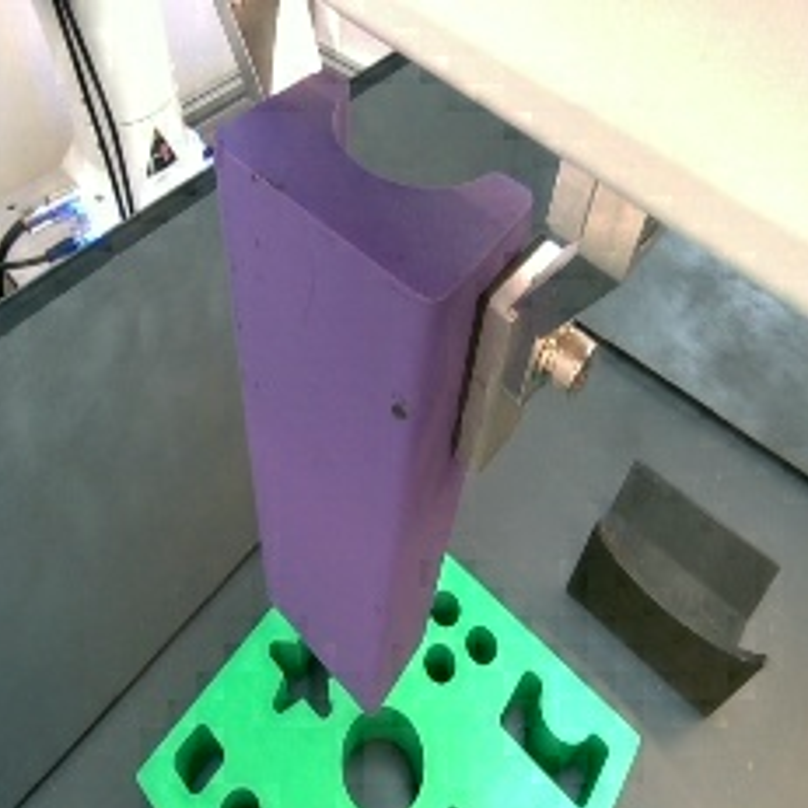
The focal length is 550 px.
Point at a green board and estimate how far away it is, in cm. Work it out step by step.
Location: (515, 771)
Endpoints: (173, 727), (631, 727)
Size in pixels = 631 − 173 = 458 px
True size ≈ 29.9 cm
Depth = focal length × true size ÷ size in pixels = 550 × 29.9 ÷ 458 = 35.9 cm
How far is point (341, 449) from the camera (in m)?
0.146
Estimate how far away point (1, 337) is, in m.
0.373
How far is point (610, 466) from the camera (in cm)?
51.6
